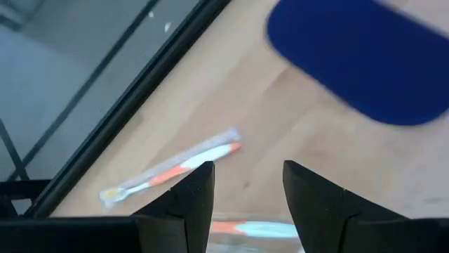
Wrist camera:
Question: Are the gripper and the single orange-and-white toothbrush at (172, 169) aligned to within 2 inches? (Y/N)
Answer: N

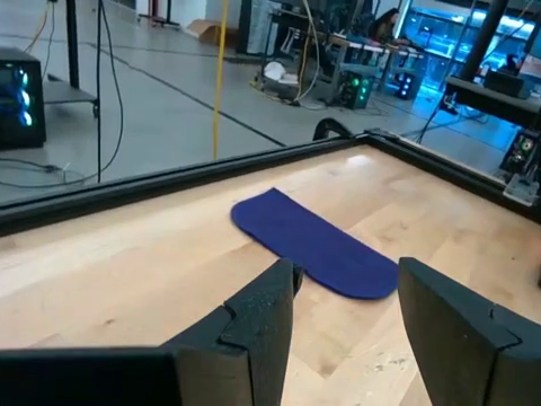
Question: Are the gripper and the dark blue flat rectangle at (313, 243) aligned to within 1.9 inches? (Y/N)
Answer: N

